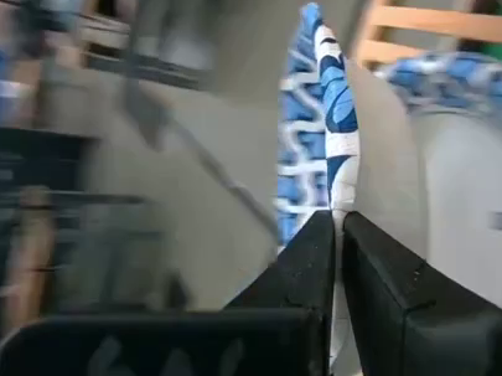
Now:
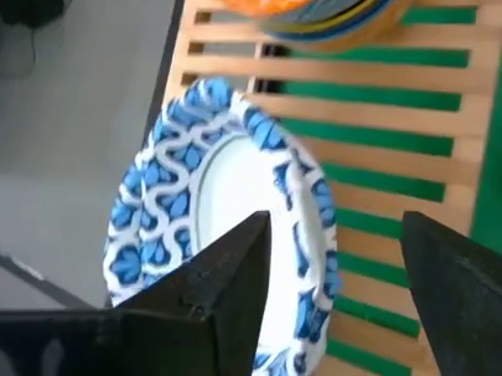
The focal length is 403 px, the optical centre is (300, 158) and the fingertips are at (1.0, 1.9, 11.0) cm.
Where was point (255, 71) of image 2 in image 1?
[463, 30]
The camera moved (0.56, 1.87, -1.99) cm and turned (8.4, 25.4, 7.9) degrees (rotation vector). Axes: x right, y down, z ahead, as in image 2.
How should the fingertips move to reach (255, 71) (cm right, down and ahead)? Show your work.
In image 1: (463, 30)
Lens distortion: small
With the camera's turn undone = (463, 30) rotated by (-8.4, -25.4, -7.9) degrees = (261, 92)
Shift in y = 92 − 71 = 21 px
Pixels from centre = 92 − 158 = -66 px
Depth = (focal length × move down − pixels from centre × move ahead) ÷ shift = (403 × 1.87 − (-66) × (-1.99)) ÷ 21 = (753.61 − 131.34) ÷ 21 = 622.27 ÷ 21 = 29.6 cm
Right of the camera = (x − centre x) × depth ÷ focal length = (255 − 300) × 29.6 ÷ 403 = -3.3 cm
Down from the camera = (y − centre y) × depth ÷ focal length = (71 − 158) × 29.6 ÷ 403 = -6.4 cm
Offset = (right, down, depth) − fingertips = (-3.3, -6.4, 29.6) − (1.0, 1.9, 11.0) = (-4.3, -8.3, 18.6) cm
Between the fingers? no
